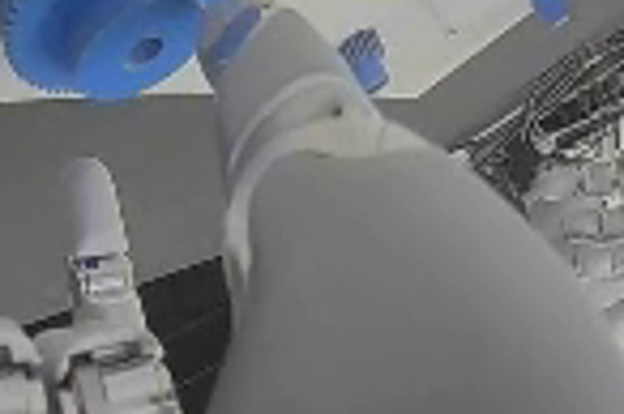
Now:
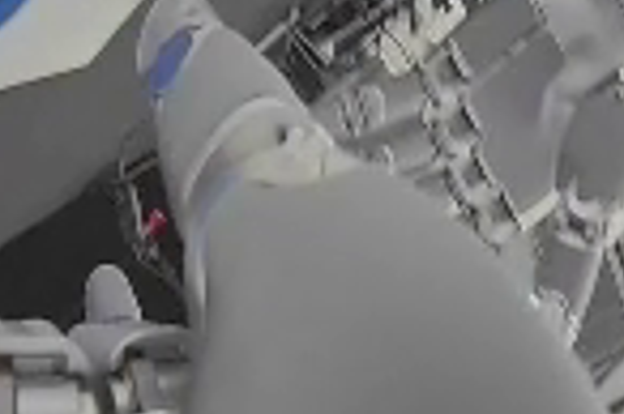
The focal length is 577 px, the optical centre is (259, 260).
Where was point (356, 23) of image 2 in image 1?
[579, 123]
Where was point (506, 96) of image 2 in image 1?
out of view
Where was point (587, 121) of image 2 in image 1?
out of view
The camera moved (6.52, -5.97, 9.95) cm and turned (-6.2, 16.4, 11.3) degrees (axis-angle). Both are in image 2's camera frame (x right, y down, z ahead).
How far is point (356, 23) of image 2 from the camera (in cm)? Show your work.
Match in image 1: (579, 123)
Lens distortion: too large to triangulate
Depth by eye ≈ 69.3 cm
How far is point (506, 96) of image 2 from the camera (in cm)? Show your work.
Match in image 1: out of view, so can't triangulate
Depth by eye ≈ 24.4 cm
